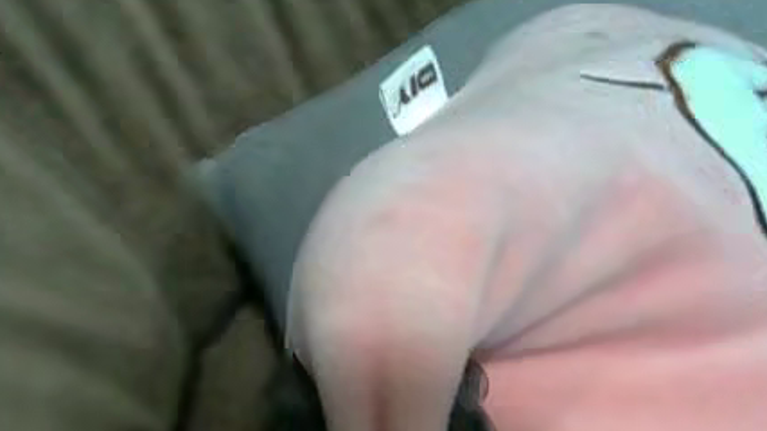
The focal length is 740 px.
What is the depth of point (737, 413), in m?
0.107
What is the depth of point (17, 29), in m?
0.332
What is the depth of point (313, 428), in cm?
7.0
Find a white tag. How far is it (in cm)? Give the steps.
Location: (414, 88)
Endpoints: (386, 113), (440, 70)
Size in the image = √((440 - 386)² + (113 - 70)²) = 69 px
Physical size ≈ 3.0 cm
Depth = focal length × physical size / size in the image = 740 × 3.0 / 69 = 32.2 cm
